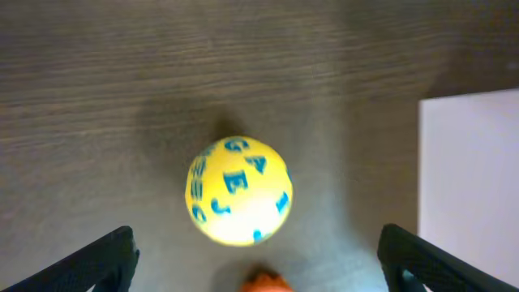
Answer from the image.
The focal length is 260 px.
Report fingertip-to-lettered yellow ball range. In millimeters, please. Return JSON.
=> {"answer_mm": 45}
